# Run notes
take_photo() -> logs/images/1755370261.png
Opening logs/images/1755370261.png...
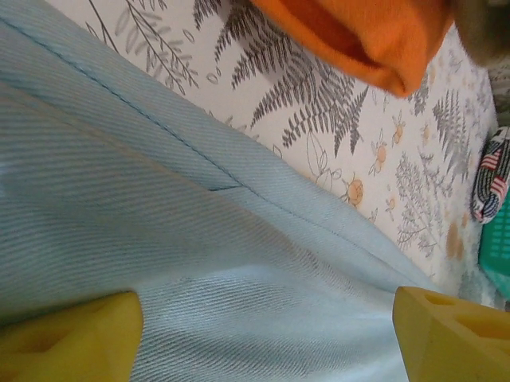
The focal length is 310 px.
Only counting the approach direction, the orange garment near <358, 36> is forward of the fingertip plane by 4.8 cm.
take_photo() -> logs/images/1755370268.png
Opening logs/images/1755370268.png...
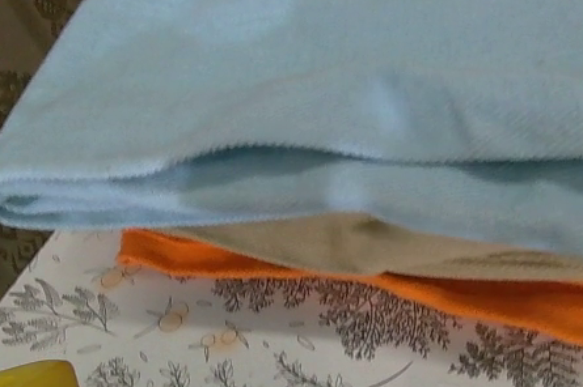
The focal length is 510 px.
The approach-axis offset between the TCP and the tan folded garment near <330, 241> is 7.7 cm.
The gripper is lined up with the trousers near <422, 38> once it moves 3.0 cm right and 4.6 cm up.
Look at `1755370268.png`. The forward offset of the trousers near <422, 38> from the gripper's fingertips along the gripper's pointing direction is 9.9 cm.
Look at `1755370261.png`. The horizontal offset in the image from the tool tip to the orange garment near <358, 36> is 3.2 cm right.
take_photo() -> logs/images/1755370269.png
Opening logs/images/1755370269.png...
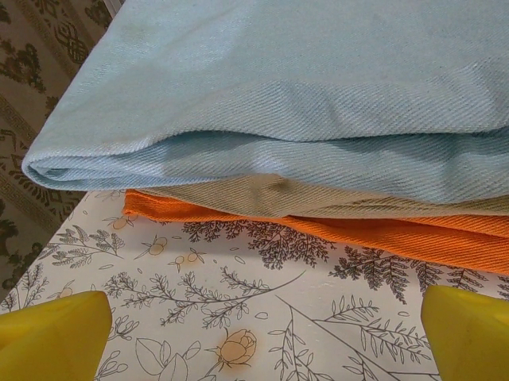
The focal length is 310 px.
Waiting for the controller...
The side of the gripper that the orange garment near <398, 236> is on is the right.
